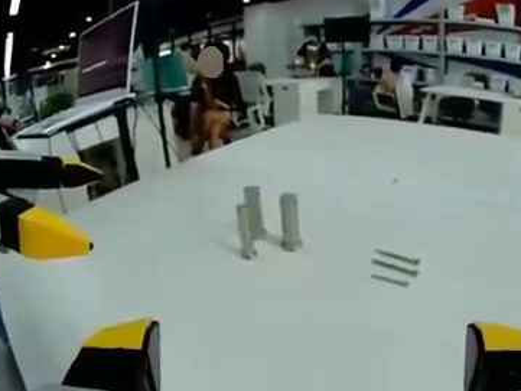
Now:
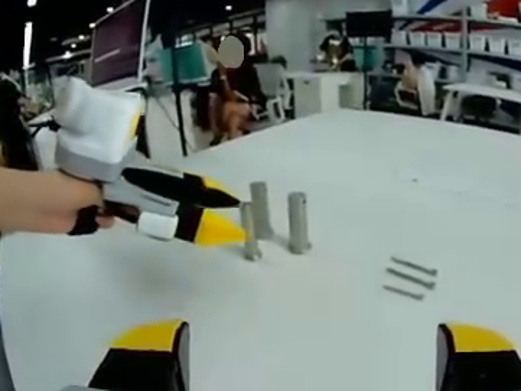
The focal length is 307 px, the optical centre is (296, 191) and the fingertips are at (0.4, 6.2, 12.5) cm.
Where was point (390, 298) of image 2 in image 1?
[376, 288]
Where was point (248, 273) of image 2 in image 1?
[244, 271]
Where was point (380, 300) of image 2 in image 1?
[367, 291]
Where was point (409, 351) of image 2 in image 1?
[396, 340]
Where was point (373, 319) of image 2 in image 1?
[363, 306]
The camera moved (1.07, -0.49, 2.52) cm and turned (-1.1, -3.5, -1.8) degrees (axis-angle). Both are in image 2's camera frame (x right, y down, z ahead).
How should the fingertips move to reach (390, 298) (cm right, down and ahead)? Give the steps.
Same point in image 1: (376, 288)
Lens distortion: too large to triangulate
Estimated depth: about 25.1 cm
Right of the camera: about 8.3 cm
Down from the camera: about 9.5 cm
Offset = (right, down, depth) - fingertips = (8.3, 9.5, 25.1) - (0.4, 6.2, 12.5) = (7.9, 3.3, 12.6) cm
Would the fingertips close on that exact spot? no
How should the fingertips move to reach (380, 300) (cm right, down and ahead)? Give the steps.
Same point in image 1: (367, 291)
Lens distortion: too large to triangulate
Estimated depth: about 25.0 cm
Right of the camera: about 7.3 cm
Down from the camera: about 9.6 cm
Offset = (right, down, depth) - fingertips = (7.3, 9.6, 25.0) - (0.4, 6.2, 12.5) = (6.9, 3.4, 12.5) cm
Would the fingertips close on that exact spot? no
